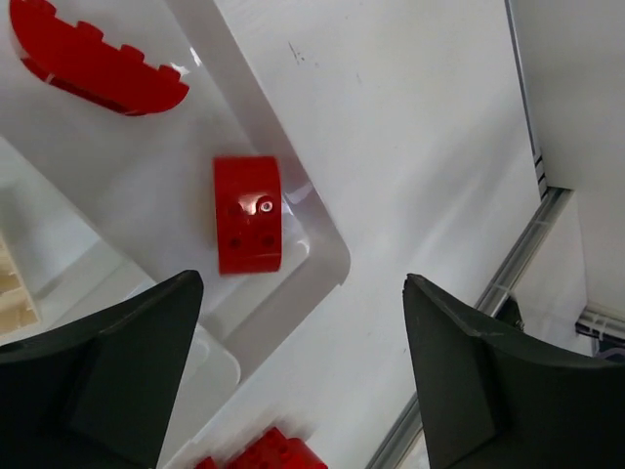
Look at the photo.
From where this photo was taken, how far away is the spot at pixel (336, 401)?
About 32.6 centimetres from the camera.

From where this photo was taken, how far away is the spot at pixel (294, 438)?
About 30.1 centimetres from the camera.

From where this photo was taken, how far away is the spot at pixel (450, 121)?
About 34.0 centimetres from the camera.

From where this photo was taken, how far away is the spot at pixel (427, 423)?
About 11.6 centimetres from the camera.

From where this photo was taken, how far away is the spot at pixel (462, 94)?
About 34.1 centimetres from the camera.

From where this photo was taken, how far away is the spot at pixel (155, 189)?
About 19.6 centimetres from the camera.

